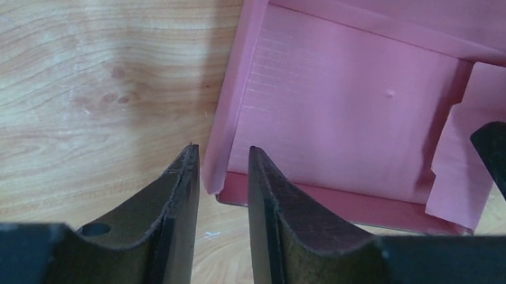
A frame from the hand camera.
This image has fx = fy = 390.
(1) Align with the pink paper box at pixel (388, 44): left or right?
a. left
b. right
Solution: b
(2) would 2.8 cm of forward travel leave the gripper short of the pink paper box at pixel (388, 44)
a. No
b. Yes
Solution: b
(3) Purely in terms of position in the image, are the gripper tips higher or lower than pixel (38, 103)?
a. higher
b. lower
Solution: b
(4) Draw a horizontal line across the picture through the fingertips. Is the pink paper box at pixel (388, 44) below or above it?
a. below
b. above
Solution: b
